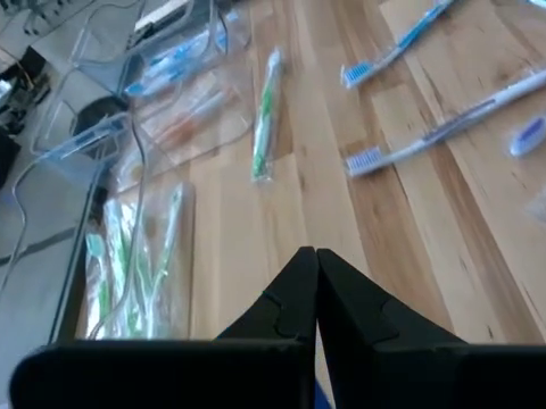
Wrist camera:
If you stretched a string from the point at (16, 126) straight to the point at (300, 199), how long would it be? 410.7 cm
How far back is the point at (327, 220) relative to the point at (479, 173), as seen by the camera? 4.5 cm
From this vantage point, how far off is the point at (370, 100)? 36.1 cm
Which object lies further away from the lens, the point at (16, 126) or the point at (414, 324)? The point at (16, 126)
